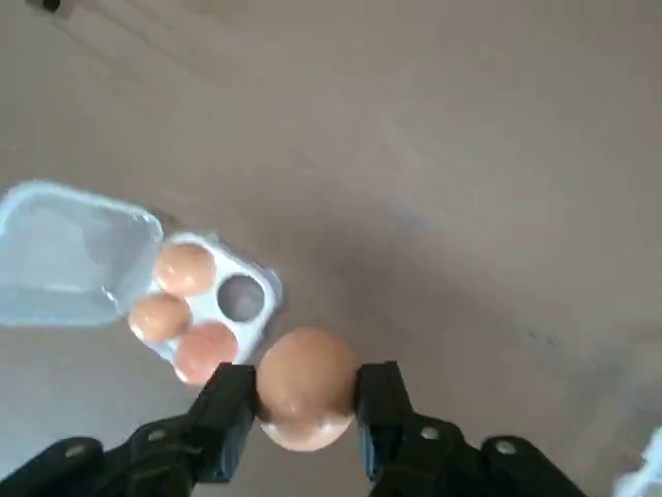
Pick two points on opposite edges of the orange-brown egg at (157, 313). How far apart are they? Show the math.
Physical size ≈ 3.7 cm
Opposite edges: (150, 295), (168, 339)
Size in pixels = √((168 - 150)² + (339 - 295)²) = 48 px
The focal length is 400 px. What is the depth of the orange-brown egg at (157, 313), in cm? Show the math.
Distance = focal length · physical size / size in pixels = 400 · 3.7 / 48 = 30.8 cm
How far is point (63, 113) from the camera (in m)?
0.356
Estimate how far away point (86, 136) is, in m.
0.355
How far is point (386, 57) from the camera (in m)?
0.310
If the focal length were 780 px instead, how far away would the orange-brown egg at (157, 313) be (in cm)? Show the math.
Distance = focal length · physical size / size in pixels = 780 · 3.7 / 48 = 60.1 cm
